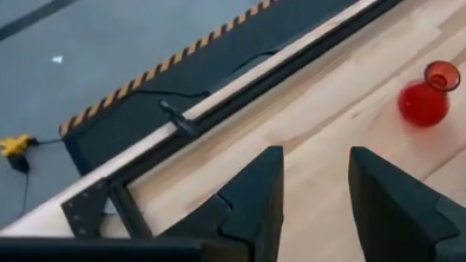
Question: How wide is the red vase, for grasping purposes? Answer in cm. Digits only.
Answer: 5.5

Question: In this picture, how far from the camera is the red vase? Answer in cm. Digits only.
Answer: 49.0

